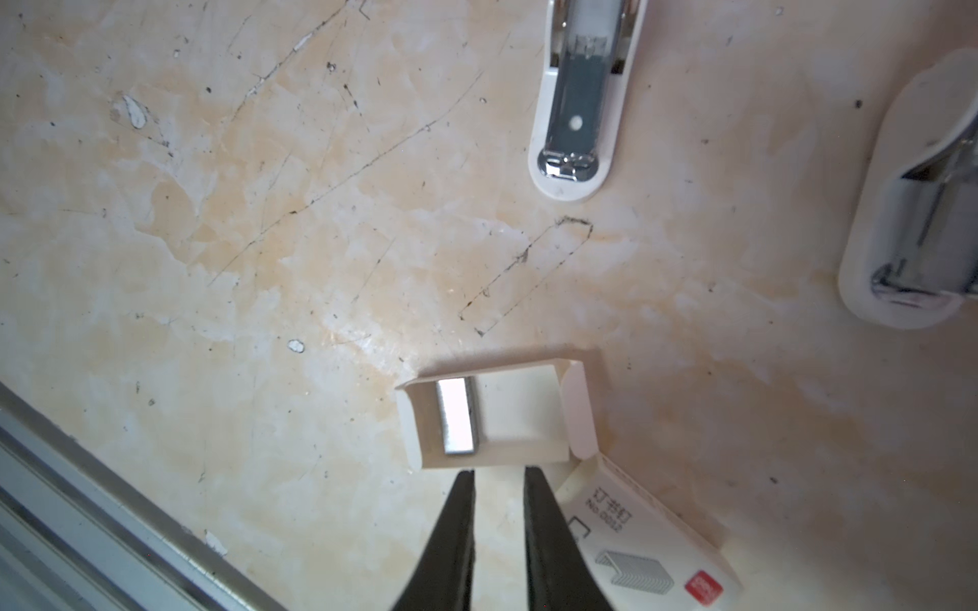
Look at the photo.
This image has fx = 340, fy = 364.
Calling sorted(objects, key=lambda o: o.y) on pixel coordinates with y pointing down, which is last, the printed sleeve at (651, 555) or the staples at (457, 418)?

the printed sleeve

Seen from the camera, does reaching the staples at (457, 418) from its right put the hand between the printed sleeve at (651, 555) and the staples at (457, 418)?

yes

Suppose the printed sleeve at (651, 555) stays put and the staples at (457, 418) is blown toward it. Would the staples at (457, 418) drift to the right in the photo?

yes

